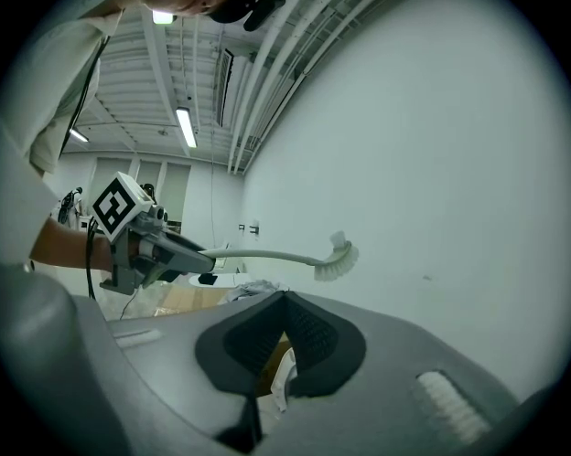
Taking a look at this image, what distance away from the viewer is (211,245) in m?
3.14

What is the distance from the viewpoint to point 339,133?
586mm

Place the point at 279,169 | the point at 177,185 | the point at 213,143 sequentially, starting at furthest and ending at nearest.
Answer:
the point at 177,185
the point at 213,143
the point at 279,169

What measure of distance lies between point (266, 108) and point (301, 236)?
1.63m

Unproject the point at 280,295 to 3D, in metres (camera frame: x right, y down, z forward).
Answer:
(-0.004, 0.051, 0.098)

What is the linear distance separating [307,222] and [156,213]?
698 mm

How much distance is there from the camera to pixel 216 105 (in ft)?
4.60

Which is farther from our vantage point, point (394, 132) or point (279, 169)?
point (279, 169)

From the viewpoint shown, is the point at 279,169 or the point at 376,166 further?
the point at 279,169

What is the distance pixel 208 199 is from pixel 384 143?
3559 millimetres

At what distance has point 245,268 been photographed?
7.176ft

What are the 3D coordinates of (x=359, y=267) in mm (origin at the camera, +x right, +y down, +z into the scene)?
(268, 144, 464)

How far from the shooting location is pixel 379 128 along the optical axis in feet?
1.30

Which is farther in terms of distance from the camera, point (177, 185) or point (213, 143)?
point (177, 185)

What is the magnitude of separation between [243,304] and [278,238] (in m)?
1.05

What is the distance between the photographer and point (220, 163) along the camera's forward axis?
3.21 m

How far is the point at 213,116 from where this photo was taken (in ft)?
5.63

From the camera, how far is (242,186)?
341.2cm

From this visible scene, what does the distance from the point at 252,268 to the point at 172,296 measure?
46.49 inches

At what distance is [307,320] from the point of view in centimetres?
7.7

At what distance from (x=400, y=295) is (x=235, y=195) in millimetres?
3581

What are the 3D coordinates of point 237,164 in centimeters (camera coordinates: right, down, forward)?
(-107.1, -142.8, 284.4)

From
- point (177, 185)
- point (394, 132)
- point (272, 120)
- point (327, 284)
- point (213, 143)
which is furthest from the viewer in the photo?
point (177, 185)
